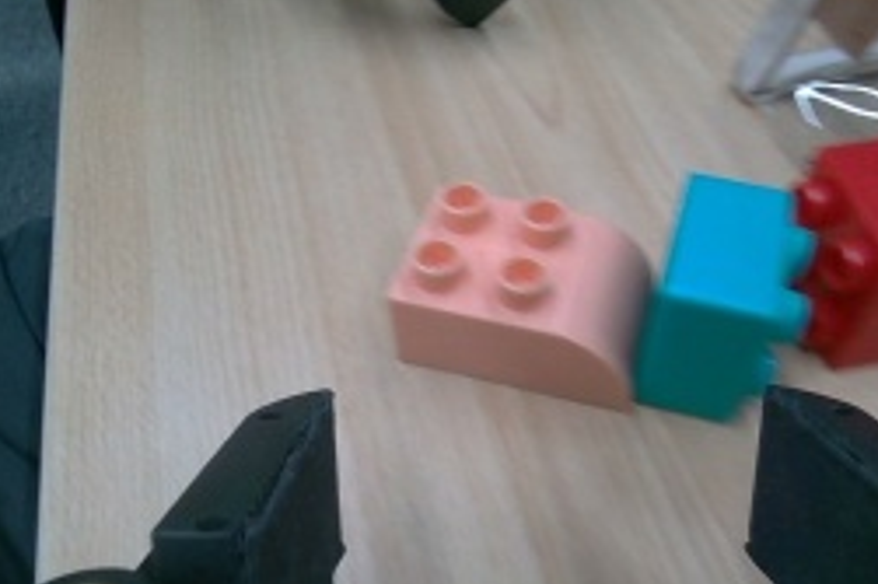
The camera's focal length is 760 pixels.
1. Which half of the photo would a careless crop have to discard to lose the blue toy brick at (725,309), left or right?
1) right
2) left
1
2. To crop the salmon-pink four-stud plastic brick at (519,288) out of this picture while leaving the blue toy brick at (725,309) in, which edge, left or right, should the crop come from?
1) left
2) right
1
